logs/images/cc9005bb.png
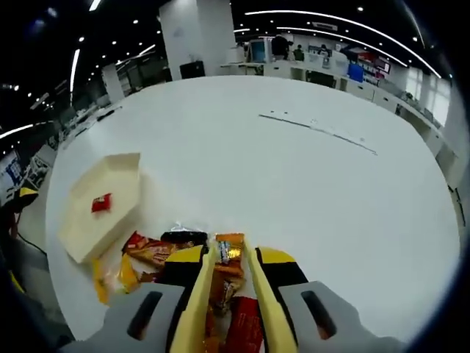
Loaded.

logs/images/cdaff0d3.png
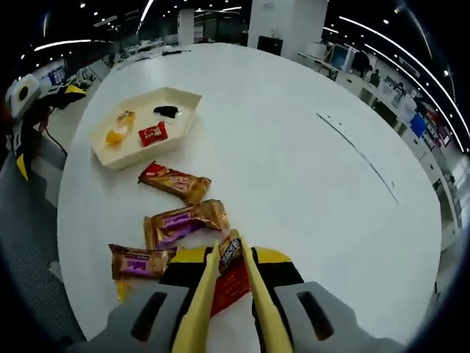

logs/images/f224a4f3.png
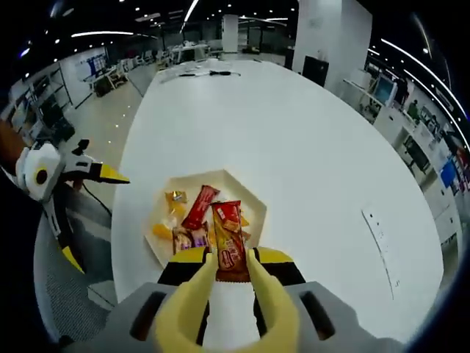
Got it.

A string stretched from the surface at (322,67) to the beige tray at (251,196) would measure 2614 millimetres.
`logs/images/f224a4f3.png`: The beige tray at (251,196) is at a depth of 278 millimetres.
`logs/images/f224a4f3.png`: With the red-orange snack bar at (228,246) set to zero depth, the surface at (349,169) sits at 239 millimetres.
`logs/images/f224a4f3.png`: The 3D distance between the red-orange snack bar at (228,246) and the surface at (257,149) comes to 310 millimetres.
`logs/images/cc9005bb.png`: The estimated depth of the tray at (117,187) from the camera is 210 millimetres.
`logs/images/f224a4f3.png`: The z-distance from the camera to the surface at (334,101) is 691 millimetres.
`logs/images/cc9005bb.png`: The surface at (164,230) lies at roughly 159 millimetres from the camera.
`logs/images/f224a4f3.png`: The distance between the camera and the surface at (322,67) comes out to 1635 millimetres.
